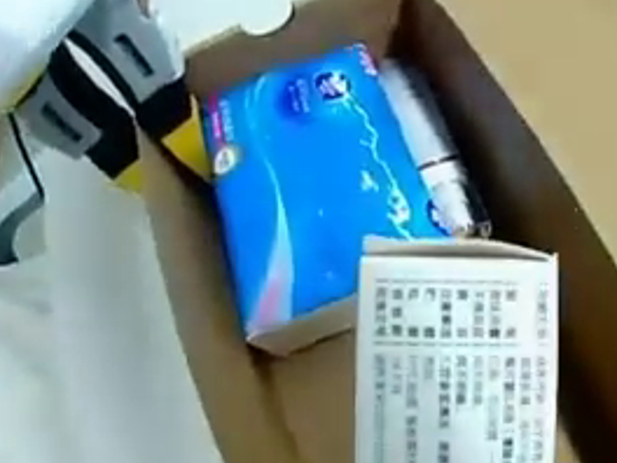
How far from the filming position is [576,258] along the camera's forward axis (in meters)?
0.17

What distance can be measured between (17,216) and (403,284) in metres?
0.53

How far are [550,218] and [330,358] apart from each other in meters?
0.13

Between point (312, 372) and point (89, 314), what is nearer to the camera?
point (312, 372)

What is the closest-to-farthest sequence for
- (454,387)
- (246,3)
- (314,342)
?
1. (454,387)
2. (314,342)
3. (246,3)

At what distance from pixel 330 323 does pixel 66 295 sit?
19.9cm

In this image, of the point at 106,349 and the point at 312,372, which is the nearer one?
the point at 312,372

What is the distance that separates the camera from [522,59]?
0.626 ft

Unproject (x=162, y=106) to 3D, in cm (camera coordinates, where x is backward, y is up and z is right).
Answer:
(-22.5, 5.9, -7.2)

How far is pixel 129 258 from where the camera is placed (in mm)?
308

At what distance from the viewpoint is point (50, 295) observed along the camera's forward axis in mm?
316

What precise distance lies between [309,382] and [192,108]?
0.492ft

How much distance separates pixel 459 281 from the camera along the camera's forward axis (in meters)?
0.06

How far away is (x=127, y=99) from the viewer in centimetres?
21.5

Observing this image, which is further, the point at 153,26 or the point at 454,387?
the point at 153,26

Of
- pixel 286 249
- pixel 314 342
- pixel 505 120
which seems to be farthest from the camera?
pixel 314 342

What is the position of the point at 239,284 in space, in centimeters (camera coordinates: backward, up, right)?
(-21.8, -2.3, -3.1)

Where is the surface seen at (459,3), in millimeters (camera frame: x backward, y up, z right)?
(-209, 110, 66)

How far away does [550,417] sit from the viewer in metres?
0.06

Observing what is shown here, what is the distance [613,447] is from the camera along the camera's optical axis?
0.18m

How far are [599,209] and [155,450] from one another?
0.26m

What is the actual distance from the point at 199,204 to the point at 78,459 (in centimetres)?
18.1

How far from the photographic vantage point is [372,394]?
63 millimetres
